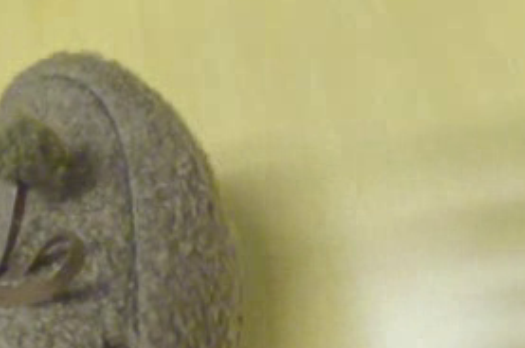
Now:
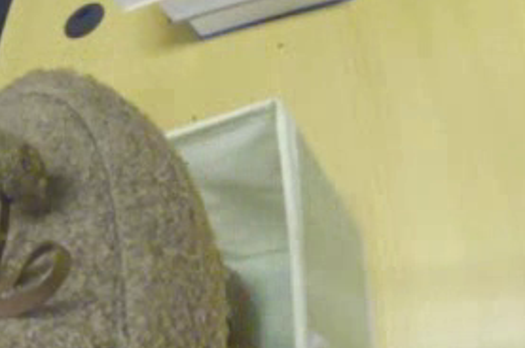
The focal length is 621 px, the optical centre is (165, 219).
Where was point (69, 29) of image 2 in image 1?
out of view
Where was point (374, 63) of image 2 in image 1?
out of view
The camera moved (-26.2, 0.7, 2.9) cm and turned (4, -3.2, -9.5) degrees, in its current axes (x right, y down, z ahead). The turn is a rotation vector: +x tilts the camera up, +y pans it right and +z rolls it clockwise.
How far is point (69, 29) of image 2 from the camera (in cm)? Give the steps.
Same point in image 1: out of view, so can't triangulate
Depth by eye ~ 73.4 cm
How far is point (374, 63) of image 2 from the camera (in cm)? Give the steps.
Same point in image 1: out of view, so can't triangulate
Depth by eye ~ 48.3 cm
